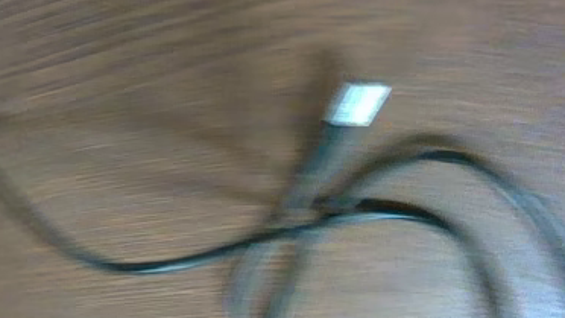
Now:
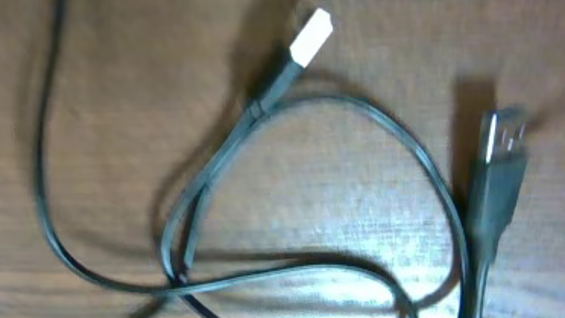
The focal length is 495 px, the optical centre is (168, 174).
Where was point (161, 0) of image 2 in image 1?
[240, 220]
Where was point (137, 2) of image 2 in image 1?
[219, 223]
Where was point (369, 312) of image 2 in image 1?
out of view
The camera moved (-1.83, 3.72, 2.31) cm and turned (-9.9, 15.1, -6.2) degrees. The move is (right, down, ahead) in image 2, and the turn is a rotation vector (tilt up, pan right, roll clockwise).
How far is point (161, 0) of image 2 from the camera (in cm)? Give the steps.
Same point in image 1: (240, 220)
Lens distortion: small
With the camera's turn undone = (240, 220) rotated by (9.9, -15.1, 6.2) degrees = (108, 134)
Shift in y = 134 - 0 = 134 px
Pixels from centre = 134 - 174 = -40 px
Depth = (focal length × move down - pixels from centre × move ahead) / shift = (495 × 3.72 - (-40) × 2.31) / 134 = (1841.4 - (-92.4)) / 134 = 1933.8 / 134 = 14.4 cm
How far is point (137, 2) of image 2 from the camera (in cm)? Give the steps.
Same point in image 1: (219, 223)
Lens distortion: small
With the camera's turn undone = (219, 223) rotated by (9.9, -15.1, 6.2) degrees = (87, 135)
Shift in y = 135 - 2 = 133 px
Pixels from centre = 135 - 174 = -39 px
Depth = (focal length × move down - pixels from centre × move ahead) / shift = (495 × 3.72 - (-39) × 2.31) / 133 = (1841.4 - (-90.09)) / 133 = 1931.49 / 133 = 14.5 cm
